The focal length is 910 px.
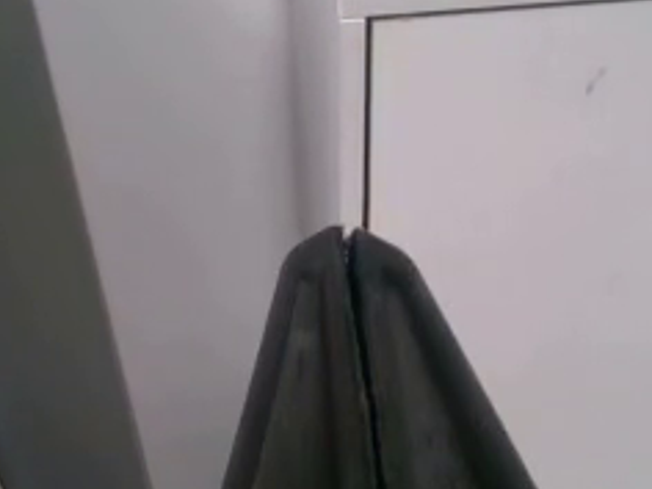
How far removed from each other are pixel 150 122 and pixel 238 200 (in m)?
0.11

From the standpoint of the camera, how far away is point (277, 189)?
2.629ft

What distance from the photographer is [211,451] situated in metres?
1.01

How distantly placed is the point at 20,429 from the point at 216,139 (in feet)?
1.05

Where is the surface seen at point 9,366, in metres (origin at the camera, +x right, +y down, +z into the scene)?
(-0.189, 0.073, 0.522)

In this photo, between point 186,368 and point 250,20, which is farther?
point 186,368

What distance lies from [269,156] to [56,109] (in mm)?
181

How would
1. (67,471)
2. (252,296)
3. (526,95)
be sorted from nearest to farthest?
(526,95) → (67,471) → (252,296)

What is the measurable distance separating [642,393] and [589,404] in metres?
0.03

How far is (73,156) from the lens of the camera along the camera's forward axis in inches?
29.88

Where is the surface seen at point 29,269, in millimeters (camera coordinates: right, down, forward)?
(-197, 17, 585)

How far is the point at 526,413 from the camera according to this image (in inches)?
20.79

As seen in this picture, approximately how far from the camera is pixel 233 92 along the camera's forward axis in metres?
0.74

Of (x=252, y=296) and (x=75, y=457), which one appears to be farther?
(x=252, y=296)

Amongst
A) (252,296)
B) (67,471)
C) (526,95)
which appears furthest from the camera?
(252,296)

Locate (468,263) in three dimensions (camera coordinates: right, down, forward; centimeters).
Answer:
(7.0, 1.0, 44.6)

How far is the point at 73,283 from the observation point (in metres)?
0.71

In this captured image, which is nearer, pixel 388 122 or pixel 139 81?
pixel 388 122

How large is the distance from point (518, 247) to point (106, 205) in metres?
0.46

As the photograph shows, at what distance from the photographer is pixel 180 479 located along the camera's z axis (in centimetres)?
104.4

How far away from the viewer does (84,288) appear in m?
0.76

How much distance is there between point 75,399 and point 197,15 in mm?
311

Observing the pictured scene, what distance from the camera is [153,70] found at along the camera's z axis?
719 millimetres
